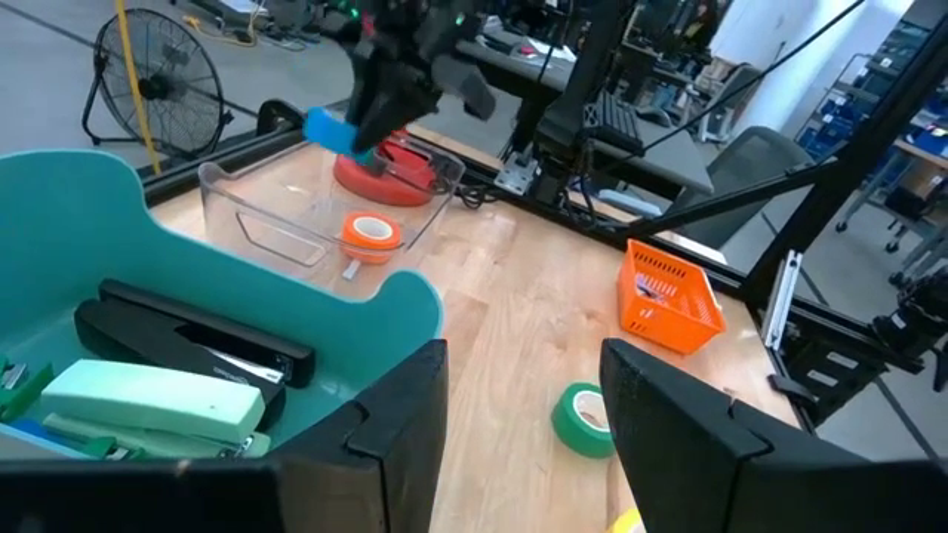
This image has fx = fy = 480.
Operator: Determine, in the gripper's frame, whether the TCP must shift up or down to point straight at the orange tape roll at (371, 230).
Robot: In the end effector's frame, the vertical direction toward the orange tape roll at (371, 230) is down.
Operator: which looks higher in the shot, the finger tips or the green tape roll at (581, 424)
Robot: In the shot, the finger tips appear higher than the green tape roll at (581, 424).
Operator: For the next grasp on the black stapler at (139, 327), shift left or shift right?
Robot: To center on the black stapler, the arm must translate left.
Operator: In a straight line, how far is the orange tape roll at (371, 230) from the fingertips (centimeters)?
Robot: Straight-line range from the fingertips to the orange tape roll at (371, 230): 43.1 cm.
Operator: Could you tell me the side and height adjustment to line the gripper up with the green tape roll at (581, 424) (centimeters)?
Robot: To point right at the green tape roll at (581, 424), I need to shift 7.3 cm to the right and 19.5 cm down.
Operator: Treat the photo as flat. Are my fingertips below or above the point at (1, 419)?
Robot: In the photo, the fingertips are above the point at (1, 419).
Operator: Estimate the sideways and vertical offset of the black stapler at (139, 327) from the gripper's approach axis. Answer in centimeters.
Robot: The alignment correction needed for the black stapler at (139, 327) in the tool frame is 23.4 cm to the left and 8.7 cm down.
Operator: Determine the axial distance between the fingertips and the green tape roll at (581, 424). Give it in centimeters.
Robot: The approach depth from the fingertips to the green tape roll at (581, 424) is about 22.8 cm.
